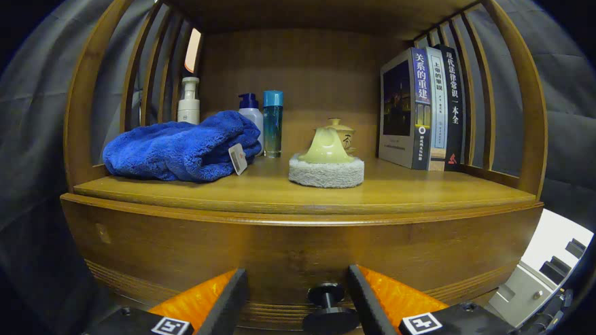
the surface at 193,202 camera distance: 6.0 in.
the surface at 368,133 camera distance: 19.8 in.
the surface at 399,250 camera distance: 5.5 in.
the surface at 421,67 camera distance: 11.8 in.
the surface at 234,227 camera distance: 5.3 in.
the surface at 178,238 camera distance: 5.4 in.
